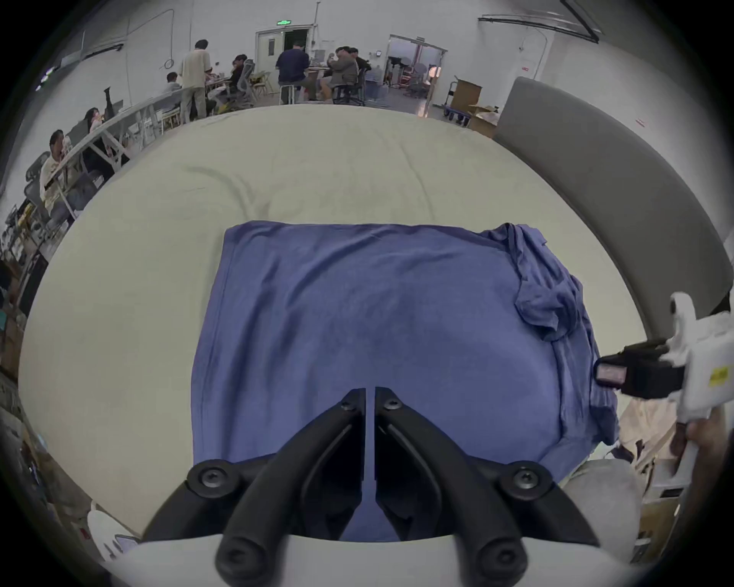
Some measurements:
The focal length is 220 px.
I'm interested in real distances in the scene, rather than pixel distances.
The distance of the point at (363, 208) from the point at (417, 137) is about 51.9 centimetres.
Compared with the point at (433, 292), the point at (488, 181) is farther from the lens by 23.7 centimetres.
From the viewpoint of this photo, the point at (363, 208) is 31.1 centimetres away.
